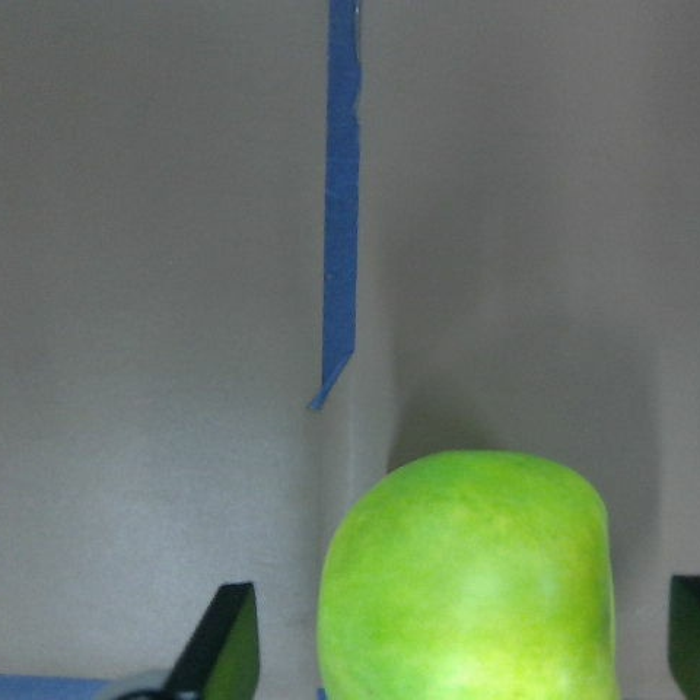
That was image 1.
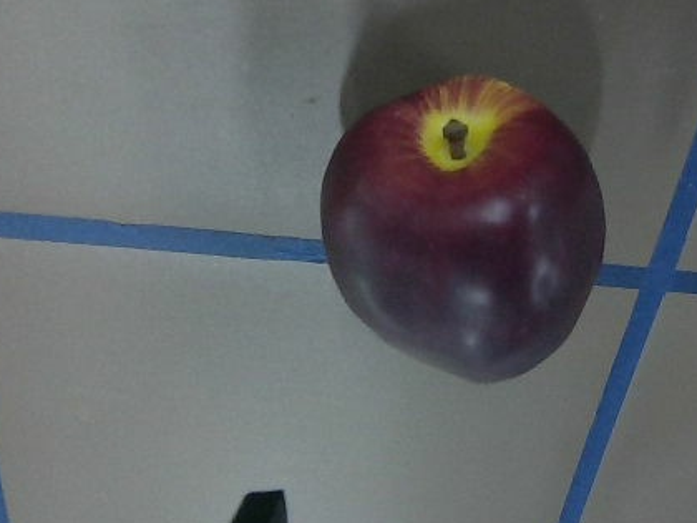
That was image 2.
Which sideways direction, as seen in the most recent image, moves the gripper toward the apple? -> left
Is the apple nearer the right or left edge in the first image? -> right
